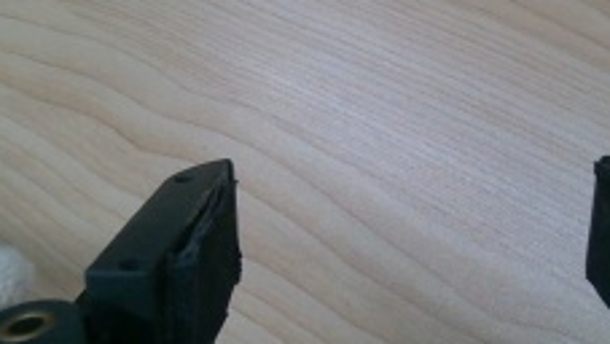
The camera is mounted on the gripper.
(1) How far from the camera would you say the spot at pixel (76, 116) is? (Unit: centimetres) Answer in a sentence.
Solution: The distance between the lens and the spot at pixel (76, 116) is 22.6 centimetres.
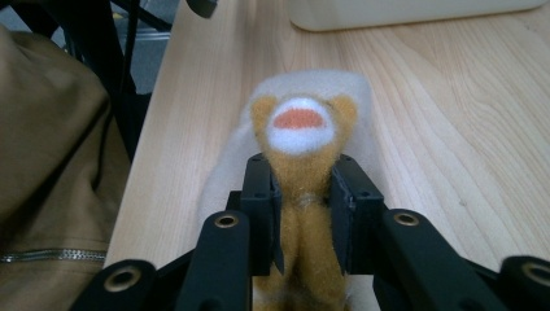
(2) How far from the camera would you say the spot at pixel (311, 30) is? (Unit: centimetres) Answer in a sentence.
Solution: The distance between the lens and the spot at pixel (311, 30) is 28.3 centimetres.
